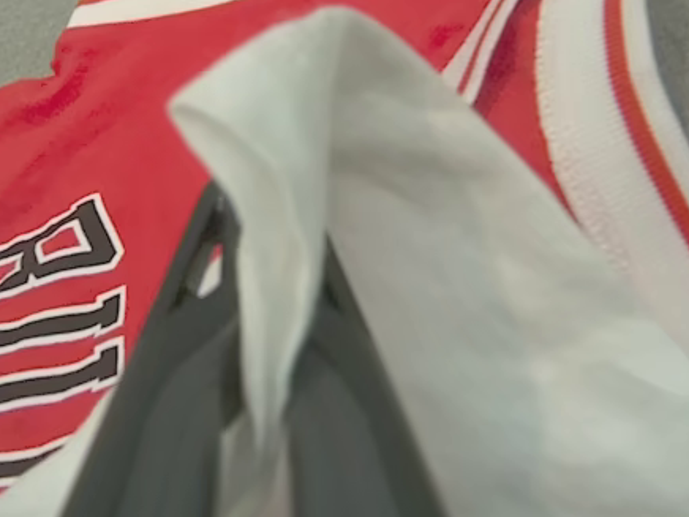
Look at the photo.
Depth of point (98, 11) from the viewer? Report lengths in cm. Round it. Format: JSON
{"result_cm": 25}
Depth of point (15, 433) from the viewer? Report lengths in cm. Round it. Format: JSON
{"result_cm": 20}
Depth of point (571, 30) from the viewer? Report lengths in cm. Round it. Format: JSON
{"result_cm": 15}
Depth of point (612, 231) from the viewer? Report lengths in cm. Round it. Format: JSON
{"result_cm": 15}
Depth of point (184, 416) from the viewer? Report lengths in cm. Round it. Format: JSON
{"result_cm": 7}
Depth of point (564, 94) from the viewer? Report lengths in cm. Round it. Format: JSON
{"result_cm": 15}
